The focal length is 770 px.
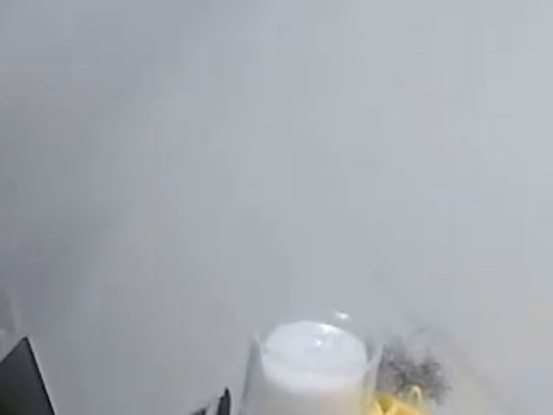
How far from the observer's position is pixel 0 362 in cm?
137.2

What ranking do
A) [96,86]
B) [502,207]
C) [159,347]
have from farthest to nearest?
[96,86], [159,347], [502,207]

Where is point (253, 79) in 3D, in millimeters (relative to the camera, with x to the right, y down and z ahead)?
(-37, -212, 1322)

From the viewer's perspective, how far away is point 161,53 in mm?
1460

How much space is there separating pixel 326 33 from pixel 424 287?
49.4 cm

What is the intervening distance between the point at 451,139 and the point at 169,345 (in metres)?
0.520

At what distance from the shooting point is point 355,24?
1258 millimetres

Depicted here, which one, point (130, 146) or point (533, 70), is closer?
point (533, 70)

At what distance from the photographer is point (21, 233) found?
4.768ft

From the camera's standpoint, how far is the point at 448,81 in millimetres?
1109

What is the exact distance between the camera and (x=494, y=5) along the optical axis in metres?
1.120

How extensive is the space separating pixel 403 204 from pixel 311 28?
397mm

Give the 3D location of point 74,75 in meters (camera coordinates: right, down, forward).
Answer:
(-0.383, -0.247, 1.535)

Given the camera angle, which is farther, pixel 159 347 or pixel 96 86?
pixel 96 86

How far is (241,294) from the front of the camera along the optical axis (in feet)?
3.772

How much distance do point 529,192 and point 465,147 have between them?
119mm

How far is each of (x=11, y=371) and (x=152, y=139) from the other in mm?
470

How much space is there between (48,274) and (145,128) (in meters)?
0.305

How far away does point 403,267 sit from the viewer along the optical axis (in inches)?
40.31

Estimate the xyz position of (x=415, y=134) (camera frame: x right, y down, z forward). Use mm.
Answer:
(198, -104, 1102)

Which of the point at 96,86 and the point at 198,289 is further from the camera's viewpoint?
the point at 96,86

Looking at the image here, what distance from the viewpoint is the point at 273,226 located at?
1.169 metres

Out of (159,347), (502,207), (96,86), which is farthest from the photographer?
(96,86)
